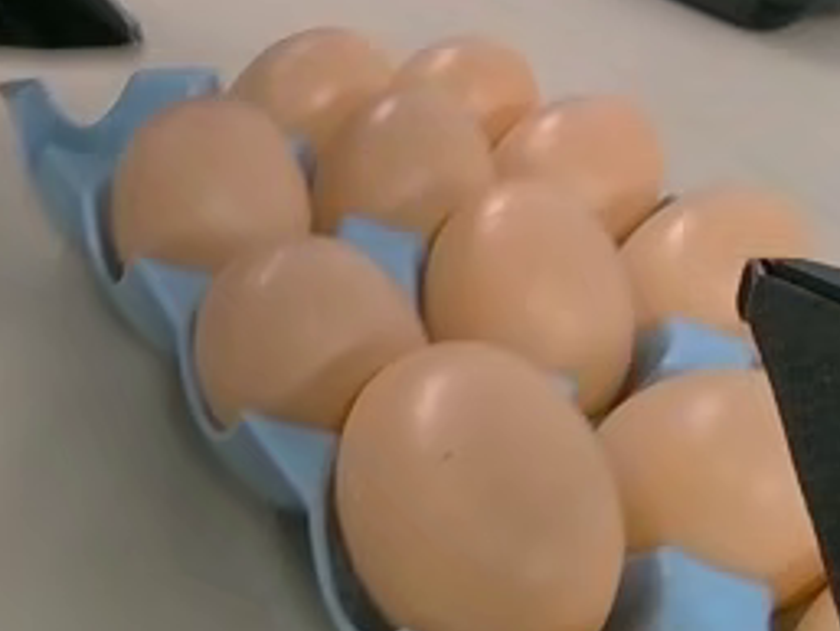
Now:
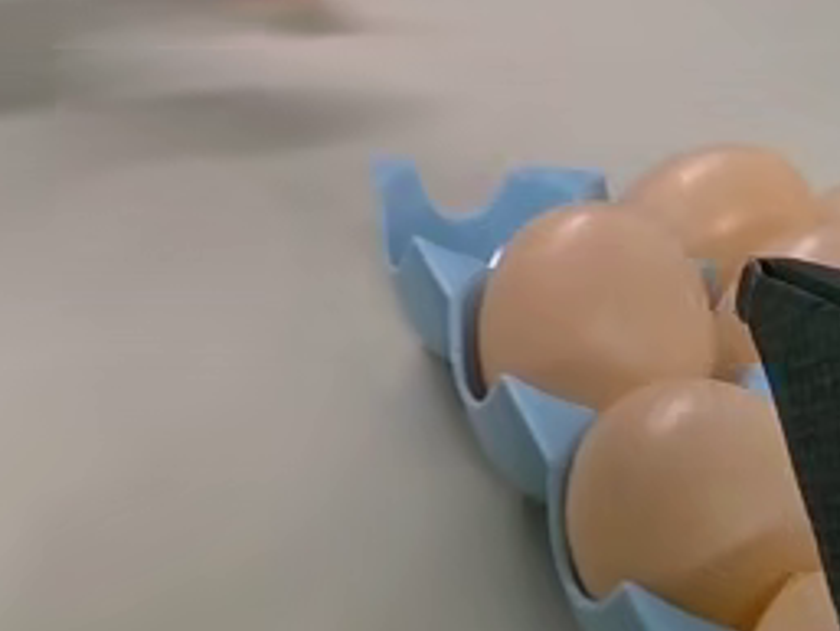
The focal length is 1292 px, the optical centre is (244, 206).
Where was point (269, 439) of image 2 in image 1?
out of view
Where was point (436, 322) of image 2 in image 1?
[73, 218]
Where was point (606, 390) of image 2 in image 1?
[220, 258]
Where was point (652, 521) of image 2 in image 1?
[259, 357]
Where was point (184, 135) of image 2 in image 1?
out of view
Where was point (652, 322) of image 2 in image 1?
[253, 192]
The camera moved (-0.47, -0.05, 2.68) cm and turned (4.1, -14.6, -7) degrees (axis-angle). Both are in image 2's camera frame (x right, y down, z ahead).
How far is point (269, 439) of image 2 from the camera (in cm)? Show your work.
Match in image 1: out of view, so can't triangulate
Depth by eye ≈ 24.8 cm
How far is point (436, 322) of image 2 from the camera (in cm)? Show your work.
Match in image 1: (73, 218)
Lens distortion: small
Corrected for the turn = (73, 218) rotated by (-4.1, 14.6, 7) degrees = (397, 310)
Parallax in x = 397 − 436 = -39 px
Pixels from centre = 397 − 244 = 153 px
Depth = (focal length × move right − pixels from centre × move ahead) / parallax = (1292 × (-0.47) − 153 × 2.68) / (-39) = (-607.24 − 410.04) / (-39) = -1017.28 / (-39) = 26.1 cm
